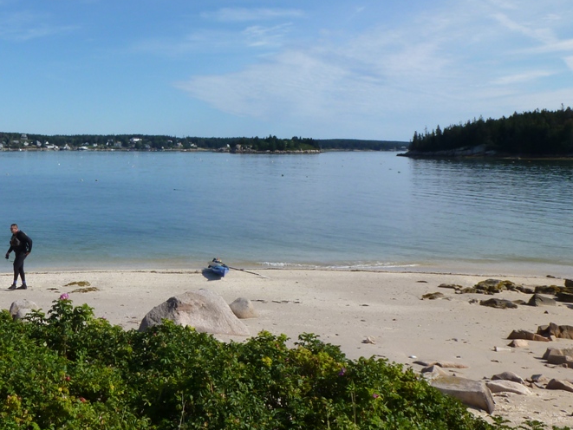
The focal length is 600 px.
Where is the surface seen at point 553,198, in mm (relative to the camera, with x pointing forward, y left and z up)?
(54483, -23701, 1411)

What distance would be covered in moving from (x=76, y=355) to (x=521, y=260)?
2480 cm

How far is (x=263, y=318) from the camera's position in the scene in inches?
572

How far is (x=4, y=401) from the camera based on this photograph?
5142 mm

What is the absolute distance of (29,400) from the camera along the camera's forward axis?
5.10 meters

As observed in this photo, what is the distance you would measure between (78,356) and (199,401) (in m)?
1.89

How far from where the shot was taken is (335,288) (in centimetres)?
1968

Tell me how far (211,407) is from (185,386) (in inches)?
18.2

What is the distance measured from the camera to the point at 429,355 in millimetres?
11768

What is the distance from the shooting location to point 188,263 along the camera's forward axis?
83.3 feet

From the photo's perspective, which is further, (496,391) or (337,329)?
(337,329)

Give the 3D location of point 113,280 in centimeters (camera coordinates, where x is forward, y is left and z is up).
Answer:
(1949, 569, -216)

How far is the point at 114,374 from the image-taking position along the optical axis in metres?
6.08

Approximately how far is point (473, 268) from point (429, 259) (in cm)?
239

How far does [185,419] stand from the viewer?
211 inches

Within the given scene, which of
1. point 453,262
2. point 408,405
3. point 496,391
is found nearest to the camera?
point 408,405

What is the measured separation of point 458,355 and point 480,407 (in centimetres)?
431

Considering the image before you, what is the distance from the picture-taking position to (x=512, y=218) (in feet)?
137

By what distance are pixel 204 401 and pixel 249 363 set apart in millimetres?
1061

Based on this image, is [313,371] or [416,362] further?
[416,362]

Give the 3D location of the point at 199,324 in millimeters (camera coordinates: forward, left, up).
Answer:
(11648, 1700, -2151)

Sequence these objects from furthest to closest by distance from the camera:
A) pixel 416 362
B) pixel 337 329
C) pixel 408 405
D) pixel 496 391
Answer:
pixel 337 329 → pixel 416 362 → pixel 496 391 → pixel 408 405

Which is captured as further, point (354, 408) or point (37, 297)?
point (37, 297)
